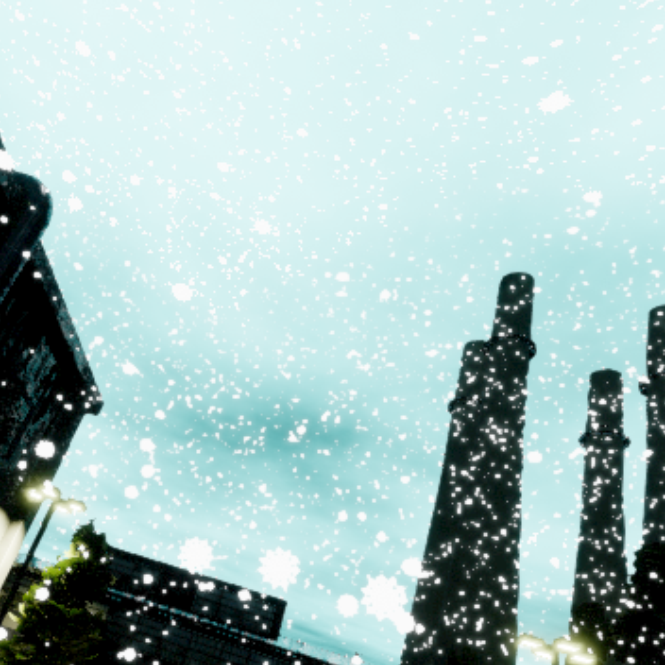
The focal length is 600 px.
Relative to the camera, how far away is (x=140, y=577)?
27.9 m

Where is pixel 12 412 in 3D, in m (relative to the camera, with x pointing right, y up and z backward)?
(-12.32, -3.05, -21.29)

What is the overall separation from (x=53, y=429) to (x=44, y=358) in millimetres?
3903

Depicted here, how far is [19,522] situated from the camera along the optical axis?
22288 millimetres

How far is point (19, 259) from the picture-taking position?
54.3ft

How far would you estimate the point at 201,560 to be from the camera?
2.10m

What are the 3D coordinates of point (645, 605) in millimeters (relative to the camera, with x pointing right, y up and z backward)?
(16035, -14551, -33146)

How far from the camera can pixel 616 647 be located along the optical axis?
3274cm

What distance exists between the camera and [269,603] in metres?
28.0

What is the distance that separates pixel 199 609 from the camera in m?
27.4

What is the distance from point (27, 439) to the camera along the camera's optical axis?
22.6 metres

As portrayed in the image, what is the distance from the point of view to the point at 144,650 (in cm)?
2325

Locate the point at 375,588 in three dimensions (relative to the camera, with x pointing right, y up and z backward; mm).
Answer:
(142, -894, -2042)
